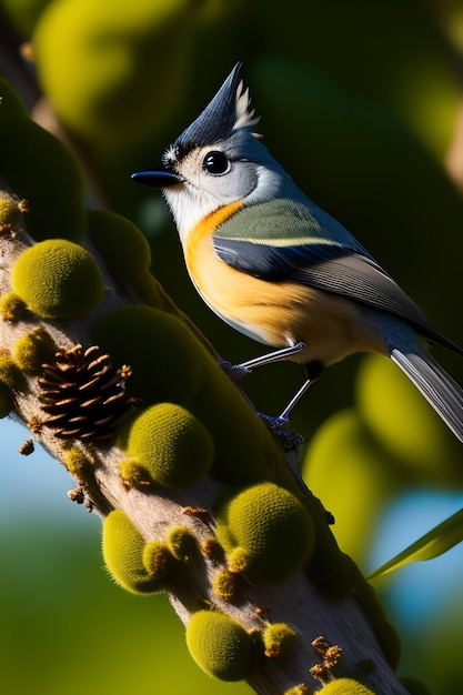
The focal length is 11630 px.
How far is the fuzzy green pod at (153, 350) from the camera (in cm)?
357.0
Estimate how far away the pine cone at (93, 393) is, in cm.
356.4
